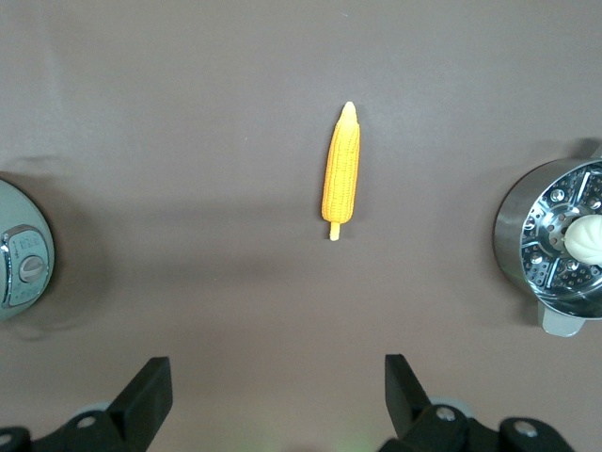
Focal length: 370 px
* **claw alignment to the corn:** 0.08 meters to the right, 0.13 meters up
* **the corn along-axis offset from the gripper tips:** 0.40 meters
